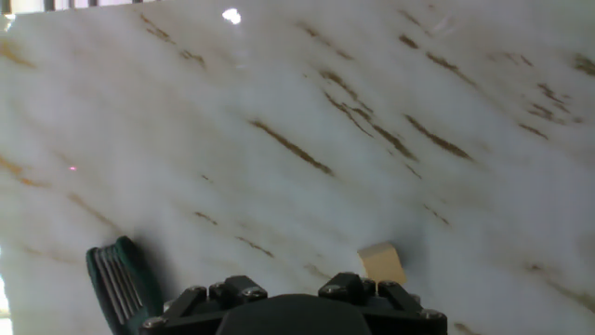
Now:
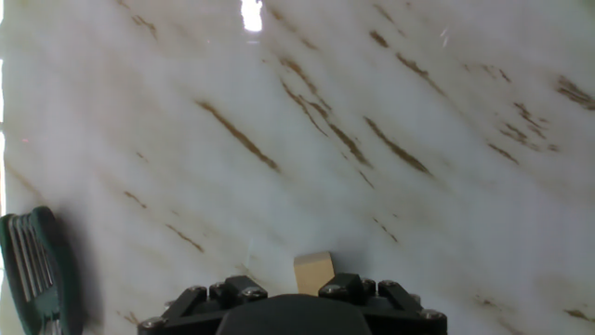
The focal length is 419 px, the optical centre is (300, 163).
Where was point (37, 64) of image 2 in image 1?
[96, 106]
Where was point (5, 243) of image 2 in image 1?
[94, 274]
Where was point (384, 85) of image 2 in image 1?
[418, 83]
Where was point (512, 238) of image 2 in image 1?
[551, 207]
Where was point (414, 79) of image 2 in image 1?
[444, 74]
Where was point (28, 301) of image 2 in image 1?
[122, 323]
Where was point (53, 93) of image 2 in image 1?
[115, 131]
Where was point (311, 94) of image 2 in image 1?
[353, 100]
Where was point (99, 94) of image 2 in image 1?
[158, 126]
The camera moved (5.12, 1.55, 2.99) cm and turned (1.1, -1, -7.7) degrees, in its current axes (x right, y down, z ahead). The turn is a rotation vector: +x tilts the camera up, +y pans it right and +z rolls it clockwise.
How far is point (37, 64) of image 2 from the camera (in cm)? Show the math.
In image 1: (96, 106)
Lens distortion: small
With the camera's turn undone = (96, 106) rotated by (-1.1, 1, 7.7) degrees = (114, 89)
Shift in x = 114 − 37 = 77 px
Pixels from centre = 114 − 300 = -186 px
Depth = (focal length × move right − pixels from centre × move ahead) / shift = (419 × 5.12 − (-186) × 2.99) / 77 = (2145.28 − (-556.14)) / 77 = 2701.42 / 77 = 35.1 cm
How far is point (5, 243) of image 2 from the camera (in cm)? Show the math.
In image 1: (94, 274)
Lens distortion: small
With the camera's turn undone = (94, 274) rotated by (-1.1, 1, 7.7) degrees = (89, 254)
Shift in x = 89 − 5 = 84 px
Pixels from centre = 89 − 300 = -211 px
Depth = (focal length × move right − pixels from centre × move ahead) / shift = (419 × 5.12 − (-211) × 2.99) / 84 = (2145.28 − (-630.89)) / 84 = 2776.17 / 84 = 33.0 cm
